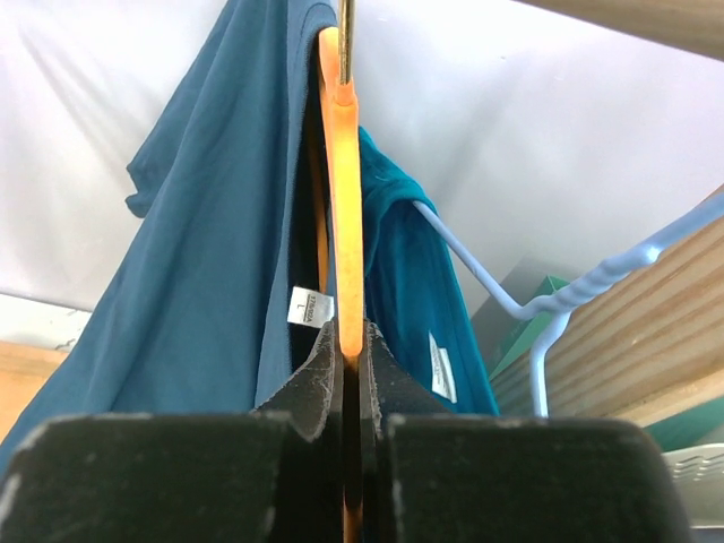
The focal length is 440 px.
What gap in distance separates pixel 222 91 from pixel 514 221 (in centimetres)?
25.9

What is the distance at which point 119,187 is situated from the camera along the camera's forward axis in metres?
0.407

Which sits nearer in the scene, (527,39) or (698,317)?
(698,317)

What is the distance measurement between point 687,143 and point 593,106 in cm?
7.6

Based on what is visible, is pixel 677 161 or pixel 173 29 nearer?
pixel 173 29

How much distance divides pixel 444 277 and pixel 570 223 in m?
0.229

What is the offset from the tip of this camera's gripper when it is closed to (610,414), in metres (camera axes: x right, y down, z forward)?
(0.087, 0.027, -0.001)

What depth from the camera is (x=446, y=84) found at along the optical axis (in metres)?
0.294

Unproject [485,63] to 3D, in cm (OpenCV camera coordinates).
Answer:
(8.1, -13.4, 28.2)

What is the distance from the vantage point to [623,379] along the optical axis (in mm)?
145

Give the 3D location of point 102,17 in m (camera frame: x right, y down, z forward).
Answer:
(-0.170, -0.168, 0.289)

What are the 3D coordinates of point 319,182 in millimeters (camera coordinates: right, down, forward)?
(-16, -34, 170)

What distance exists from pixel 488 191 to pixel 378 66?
13.6cm

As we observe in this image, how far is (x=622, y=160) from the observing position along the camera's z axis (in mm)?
323

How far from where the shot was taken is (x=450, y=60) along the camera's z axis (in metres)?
0.283

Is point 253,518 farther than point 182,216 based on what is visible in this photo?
No

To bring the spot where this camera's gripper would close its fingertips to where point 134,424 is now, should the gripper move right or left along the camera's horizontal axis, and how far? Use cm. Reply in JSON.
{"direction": "left", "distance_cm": 1.6}

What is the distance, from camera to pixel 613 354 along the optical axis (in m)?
0.151

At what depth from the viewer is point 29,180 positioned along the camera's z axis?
1.356ft

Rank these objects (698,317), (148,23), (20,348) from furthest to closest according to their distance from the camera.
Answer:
(20,348) → (148,23) → (698,317)

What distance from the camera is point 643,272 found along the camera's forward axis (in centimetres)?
14.6

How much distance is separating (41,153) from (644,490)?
480 millimetres

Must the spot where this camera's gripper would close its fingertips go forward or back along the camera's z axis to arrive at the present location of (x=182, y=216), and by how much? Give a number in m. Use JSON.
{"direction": "forward", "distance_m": 0.090}

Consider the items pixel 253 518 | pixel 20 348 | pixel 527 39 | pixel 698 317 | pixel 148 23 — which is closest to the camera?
pixel 253 518

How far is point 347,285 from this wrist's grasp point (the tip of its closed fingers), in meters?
0.046

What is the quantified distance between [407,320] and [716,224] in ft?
0.375

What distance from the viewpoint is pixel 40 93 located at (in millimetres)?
338
